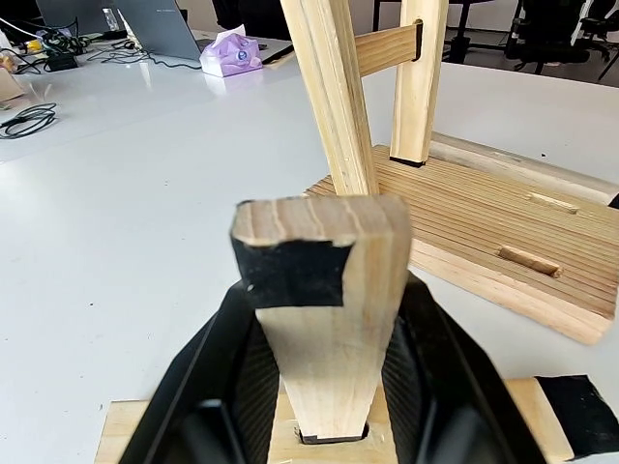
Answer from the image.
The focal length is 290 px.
- If you stretched a string from the short crossbar at (324, 318) straight to pixel (135, 198), how long would it be? (in inches) Use a full sentence.
- The distance from the short crossbar at (324, 318) to pixel (135, 198) is 11.8 inches.
- Report the depth value at pixel (138, 368). (in inches) Use a full sentence.
- Pixel (138, 368) appears at a camera distance of 6.4 inches.
- what is distance of the short crossbar at (324, 318) to the camera
(in inches) Use a full sentence.
- The short crossbar at (324, 318) has a depth from the camera of 2.4 inches.
